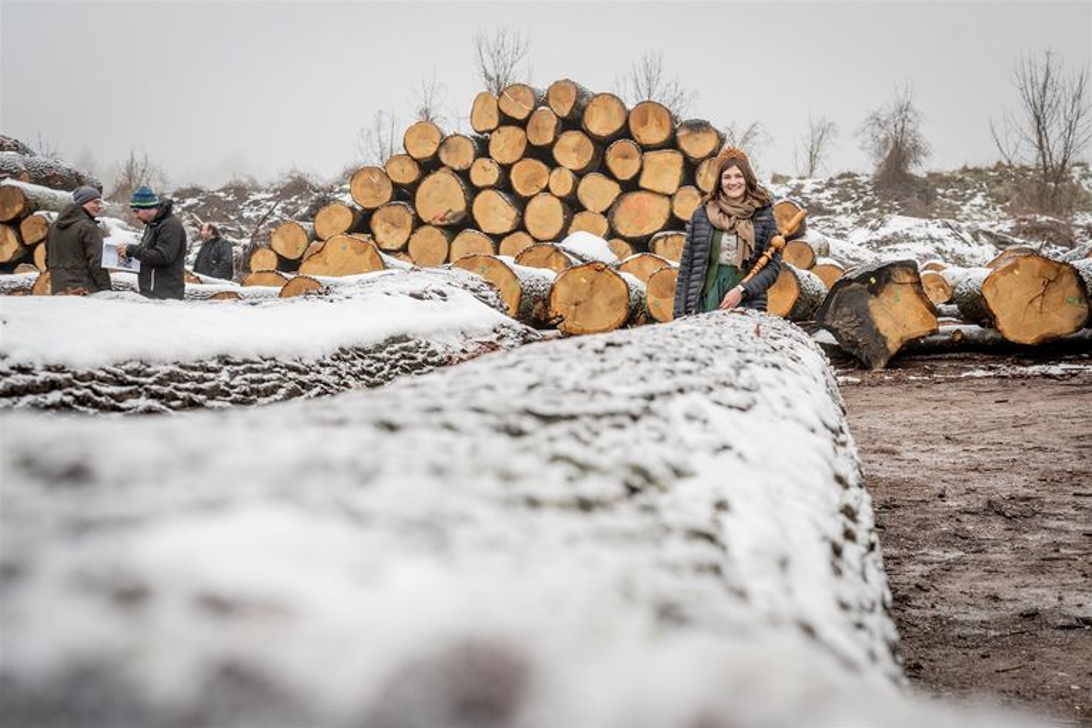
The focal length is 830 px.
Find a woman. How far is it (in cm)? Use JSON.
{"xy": [728, 243], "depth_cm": 492.8}
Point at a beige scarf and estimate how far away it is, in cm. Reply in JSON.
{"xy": [735, 221], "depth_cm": 490.2}
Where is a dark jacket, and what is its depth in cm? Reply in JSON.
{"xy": [701, 261], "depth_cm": 497.1}
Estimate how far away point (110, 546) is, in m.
1.40
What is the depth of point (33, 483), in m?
1.45
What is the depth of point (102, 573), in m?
1.39
